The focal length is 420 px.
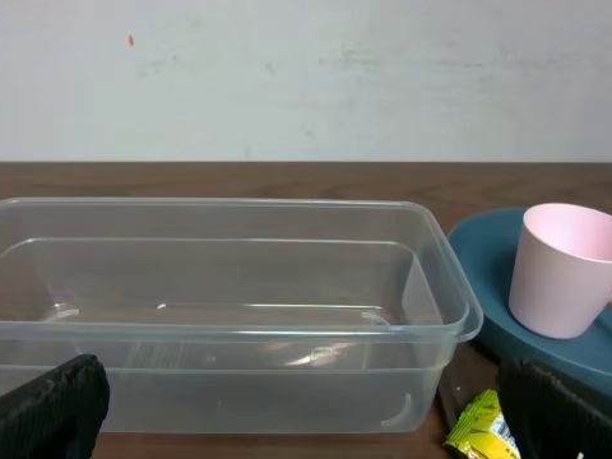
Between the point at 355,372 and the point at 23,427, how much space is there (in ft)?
0.56

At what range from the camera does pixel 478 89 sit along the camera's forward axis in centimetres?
56.4

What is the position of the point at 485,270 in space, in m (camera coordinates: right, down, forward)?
(0.164, 0.038, 0.381)

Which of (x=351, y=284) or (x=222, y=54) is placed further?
(x=222, y=54)

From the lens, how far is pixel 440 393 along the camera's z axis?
0.913ft

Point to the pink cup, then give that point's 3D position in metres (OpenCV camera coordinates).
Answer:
[570, 267], at (0.172, 0.024, 0.269)

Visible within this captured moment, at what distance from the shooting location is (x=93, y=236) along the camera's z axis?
12.23 inches

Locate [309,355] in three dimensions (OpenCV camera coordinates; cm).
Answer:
(0.2, 6.3, 20.7)

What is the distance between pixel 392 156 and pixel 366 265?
1.068 feet

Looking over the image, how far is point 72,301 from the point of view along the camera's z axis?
33.8 centimetres

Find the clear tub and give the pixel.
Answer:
(184, 293)

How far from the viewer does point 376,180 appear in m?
0.56

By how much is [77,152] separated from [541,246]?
1.940 feet

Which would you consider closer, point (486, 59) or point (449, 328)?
point (449, 328)

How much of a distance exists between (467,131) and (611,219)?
0.32m

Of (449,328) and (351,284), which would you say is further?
(351,284)

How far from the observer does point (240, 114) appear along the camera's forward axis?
0.57 metres

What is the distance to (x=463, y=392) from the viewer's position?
0.28 m

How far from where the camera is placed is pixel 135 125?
0.57 meters
